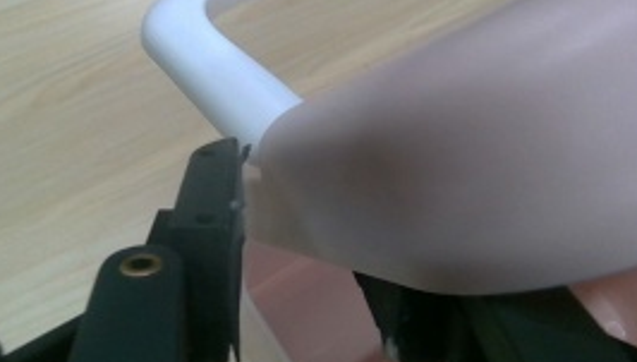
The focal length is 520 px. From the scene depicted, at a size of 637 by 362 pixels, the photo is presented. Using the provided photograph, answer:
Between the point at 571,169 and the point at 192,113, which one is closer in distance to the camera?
the point at 571,169

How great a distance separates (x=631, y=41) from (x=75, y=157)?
327 mm

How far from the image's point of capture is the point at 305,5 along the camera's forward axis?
1.344 ft

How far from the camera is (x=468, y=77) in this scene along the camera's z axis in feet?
0.20

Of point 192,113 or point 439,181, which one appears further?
point 192,113

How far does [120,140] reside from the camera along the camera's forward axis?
334 mm

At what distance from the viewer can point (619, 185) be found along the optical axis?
63mm

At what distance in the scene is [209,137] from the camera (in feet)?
1.14

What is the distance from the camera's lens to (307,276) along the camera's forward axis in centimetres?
32.3

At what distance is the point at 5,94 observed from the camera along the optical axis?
1.082 feet

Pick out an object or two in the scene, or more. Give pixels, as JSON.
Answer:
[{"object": "white handle", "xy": [243, 70]}]

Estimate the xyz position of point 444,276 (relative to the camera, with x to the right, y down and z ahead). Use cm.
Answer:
(1.7, 1.3, 7.4)

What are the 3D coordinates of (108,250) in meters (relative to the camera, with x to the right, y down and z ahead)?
(-0.128, 0.043, 0.305)

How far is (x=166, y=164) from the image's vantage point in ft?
1.10

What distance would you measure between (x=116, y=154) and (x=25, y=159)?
0.192 ft

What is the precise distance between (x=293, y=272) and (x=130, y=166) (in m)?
0.12

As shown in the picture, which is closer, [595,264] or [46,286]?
[595,264]

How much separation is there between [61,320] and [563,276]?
0.938ft
